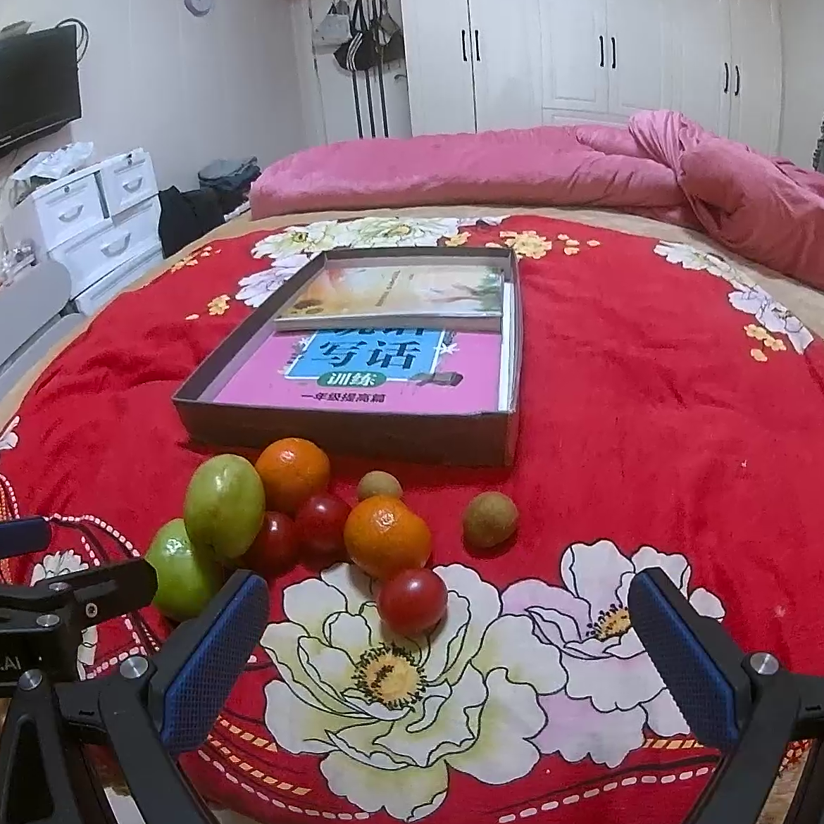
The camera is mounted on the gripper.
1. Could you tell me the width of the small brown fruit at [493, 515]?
~1.0 inches.
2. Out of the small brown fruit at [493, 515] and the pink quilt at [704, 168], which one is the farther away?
The pink quilt.
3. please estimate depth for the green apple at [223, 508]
~6.8 inches.
